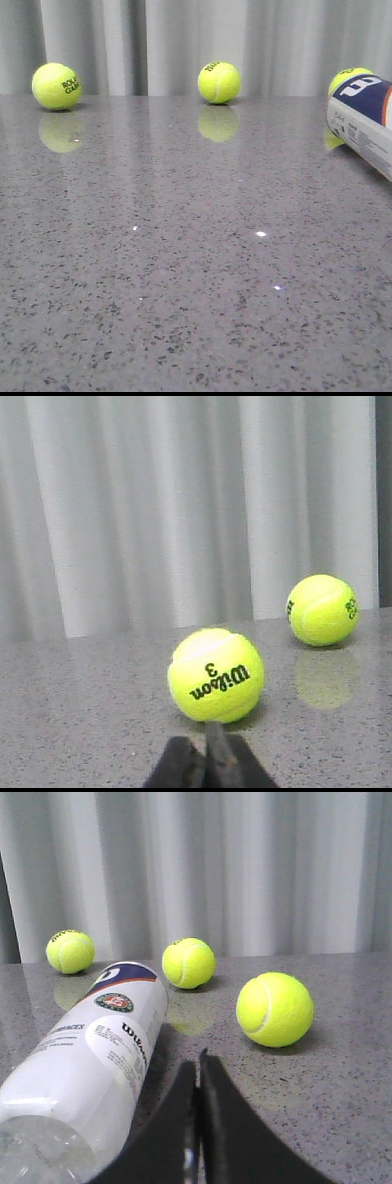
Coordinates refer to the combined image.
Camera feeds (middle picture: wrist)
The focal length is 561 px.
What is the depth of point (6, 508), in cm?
66.1
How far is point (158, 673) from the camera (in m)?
0.52
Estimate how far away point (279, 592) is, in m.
0.66
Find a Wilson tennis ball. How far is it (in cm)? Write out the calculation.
Position in the image: (216, 676)
Edge pixels: (167, 675), (264, 675)
Apparent span = 264 − 167 = 97 px
Actual span ≈ 6.7 cm
Distance = focal length × actual span ÷ apparent span = 561 × 6.7 ÷ 97 = 38.7 cm
